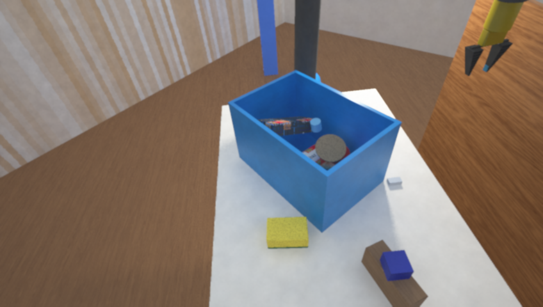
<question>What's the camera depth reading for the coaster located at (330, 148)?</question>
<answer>81.9 cm</answer>
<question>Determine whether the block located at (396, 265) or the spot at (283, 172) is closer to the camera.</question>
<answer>the block located at (396, 265)</answer>
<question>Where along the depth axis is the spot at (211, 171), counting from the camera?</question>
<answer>223.5 cm</answer>
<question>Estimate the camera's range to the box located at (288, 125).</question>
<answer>82.2 cm</answer>
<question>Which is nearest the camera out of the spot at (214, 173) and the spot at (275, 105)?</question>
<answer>the spot at (275, 105)</answer>
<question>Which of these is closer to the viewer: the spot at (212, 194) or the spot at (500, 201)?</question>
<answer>the spot at (500, 201)</answer>
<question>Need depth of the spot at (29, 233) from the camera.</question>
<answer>193.8 cm</answer>
